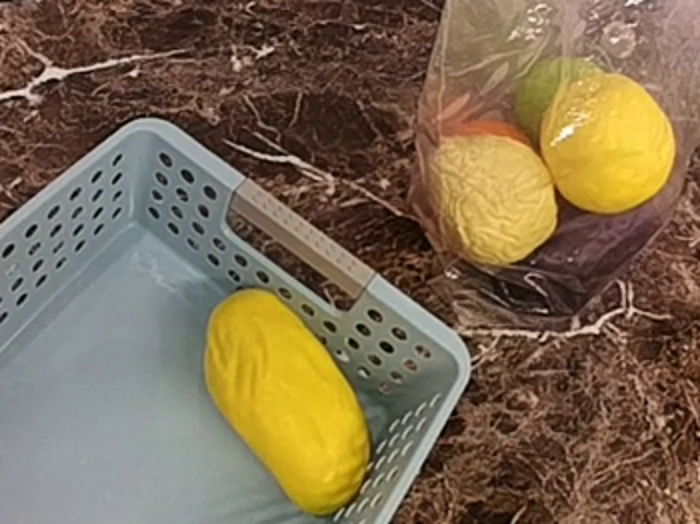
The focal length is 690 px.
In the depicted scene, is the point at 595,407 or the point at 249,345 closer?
the point at 249,345

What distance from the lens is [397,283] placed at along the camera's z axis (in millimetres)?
437

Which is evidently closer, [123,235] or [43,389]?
[43,389]

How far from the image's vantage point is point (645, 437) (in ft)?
1.433

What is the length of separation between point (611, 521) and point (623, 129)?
0.799 ft

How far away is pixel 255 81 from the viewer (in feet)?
1.597

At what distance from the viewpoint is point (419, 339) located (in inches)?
12.96

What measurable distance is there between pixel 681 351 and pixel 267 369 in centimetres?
34.2

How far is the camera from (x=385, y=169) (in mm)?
483

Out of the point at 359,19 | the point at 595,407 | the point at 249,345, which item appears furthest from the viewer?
the point at 359,19

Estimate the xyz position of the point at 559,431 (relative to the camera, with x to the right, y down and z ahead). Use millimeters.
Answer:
(133, 109, 418)

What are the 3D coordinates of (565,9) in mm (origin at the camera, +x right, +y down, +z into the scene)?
(90, -105, 264)

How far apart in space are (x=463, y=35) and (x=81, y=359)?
25.0 centimetres

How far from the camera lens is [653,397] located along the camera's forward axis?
0.457 meters

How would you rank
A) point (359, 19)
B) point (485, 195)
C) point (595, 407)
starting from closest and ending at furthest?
point (485, 195), point (595, 407), point (359, 19)

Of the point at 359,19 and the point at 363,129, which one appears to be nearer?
the point at 363,129

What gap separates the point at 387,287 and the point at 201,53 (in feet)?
0.854

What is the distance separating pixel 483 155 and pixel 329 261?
0.332 ft

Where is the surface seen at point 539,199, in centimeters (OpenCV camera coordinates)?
(10.1, -3.4, 35.9)

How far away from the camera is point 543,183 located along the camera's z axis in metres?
0.361

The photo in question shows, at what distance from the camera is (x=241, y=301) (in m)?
0.343

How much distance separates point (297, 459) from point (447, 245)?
0.494 ft

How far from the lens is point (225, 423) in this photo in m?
0.352
